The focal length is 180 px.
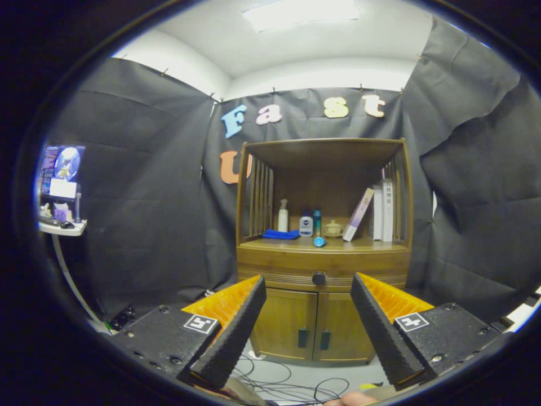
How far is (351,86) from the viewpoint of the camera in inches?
51.00

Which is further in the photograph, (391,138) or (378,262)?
(391,138)

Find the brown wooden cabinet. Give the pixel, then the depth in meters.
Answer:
(323, 316), 0.455 meters

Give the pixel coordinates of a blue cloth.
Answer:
(280, 234)

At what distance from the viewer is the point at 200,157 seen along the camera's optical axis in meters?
1.395

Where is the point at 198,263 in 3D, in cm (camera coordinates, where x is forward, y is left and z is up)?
(130.0, 60.7, -54.0)

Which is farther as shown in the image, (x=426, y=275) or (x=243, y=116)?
(x=243, y=116)

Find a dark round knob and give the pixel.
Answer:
(318,278)

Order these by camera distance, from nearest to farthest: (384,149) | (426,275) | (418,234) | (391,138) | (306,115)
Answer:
(384,149) → (426,275) → (418,234) → (391,138) → (306,115)

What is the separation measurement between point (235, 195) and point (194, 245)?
55.1cm

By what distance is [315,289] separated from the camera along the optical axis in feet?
1.568

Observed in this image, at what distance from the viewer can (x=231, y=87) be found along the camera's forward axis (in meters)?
1.850

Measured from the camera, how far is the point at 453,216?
2.040 feet

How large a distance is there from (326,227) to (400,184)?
1.255 ft

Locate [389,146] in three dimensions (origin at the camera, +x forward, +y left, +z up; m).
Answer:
(0.496, -0.395, 0.231)

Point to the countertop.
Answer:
(371, 243)

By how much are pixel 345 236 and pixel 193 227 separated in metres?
1.117

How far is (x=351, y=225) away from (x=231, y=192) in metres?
0.973

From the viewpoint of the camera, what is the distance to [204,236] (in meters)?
1.396

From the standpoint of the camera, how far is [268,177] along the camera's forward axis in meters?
0.863

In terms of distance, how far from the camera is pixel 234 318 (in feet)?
0.272
